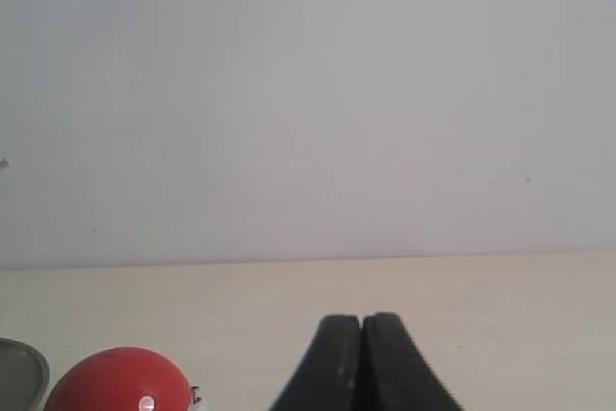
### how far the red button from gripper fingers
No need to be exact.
33 cm

